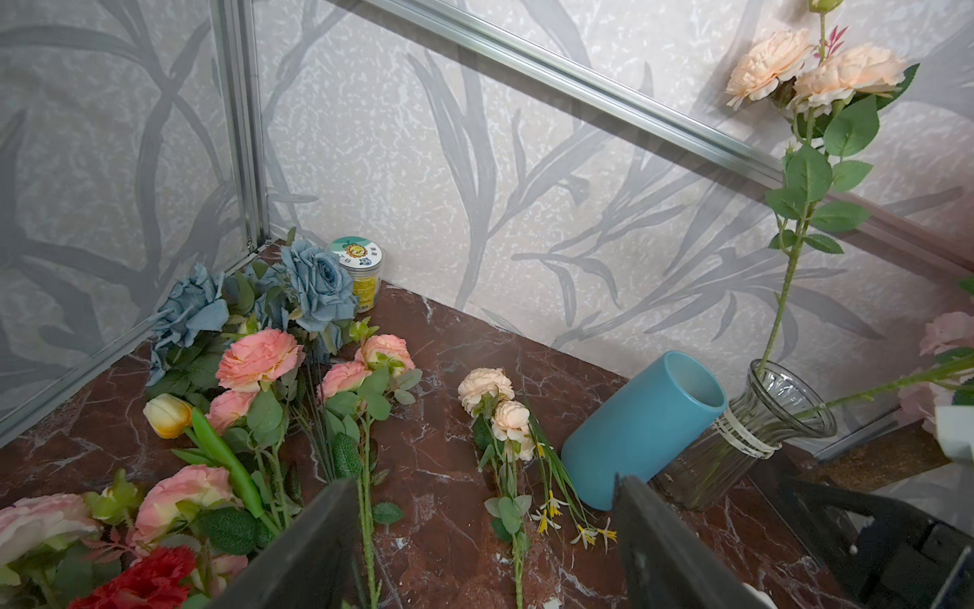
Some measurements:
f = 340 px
Input: so is the yellow tulip left of the tool tip or what
Reply YES or NO.
Output: YES
Input: What horizontal-and-vertical displacement aligns the gripper with the red bloom? Roughly is fine. Use a full sentence.
Output: To line the gripper up with the red bloom, it should move 22 centimetres to the left and 16 centimetres down.
Input: Would the red bloom remain out ahead of the end effector after it moves 2.5 centimetres forward? Reply YES or NO.
Output: YES
Input: Is the gripper going to be short of the yellow tulip even after moving 38 centimetres in the direction it points? Reply YES or NO.
Output: NO
